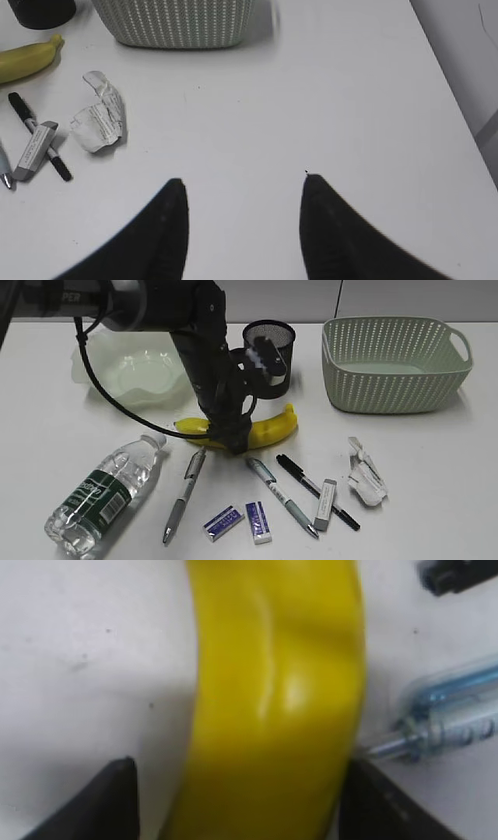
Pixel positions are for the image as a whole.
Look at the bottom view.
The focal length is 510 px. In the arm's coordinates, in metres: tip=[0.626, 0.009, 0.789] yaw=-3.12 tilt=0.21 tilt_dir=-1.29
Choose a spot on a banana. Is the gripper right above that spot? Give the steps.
Banana: pixel (270, 637)
Spot straight below the gripper: (239, 808)
Offset right in the picture ≈ 0.006 m
Offset up in the picture ≈ 0.042 m
Picture right, in the arm's axes = (cos(yaw), sin(yaw)) = (cos(-3.12), sin(-3.12)) = (-1.000, -0.022)
Picture up, in the arm's axes = (-sin(yaw), cos(yaw)) = (0.022, -1.000)
Move = offset right × picture right + offset up × picture up = 0.006 × (-1.000, -0.022) + 0.042 × (0.022, -1.000) = (-0.005, -0.042) m
Goal = tip + move = (0.626, 0.009) + (-0.005, -0.042) = (0.621, -0.033) m
Length of the move = √((-0.005)² + (-0.042)²) = 0.042 m
Lined up (within 0.02 m)? 0.042 ≥ 0.02, so no
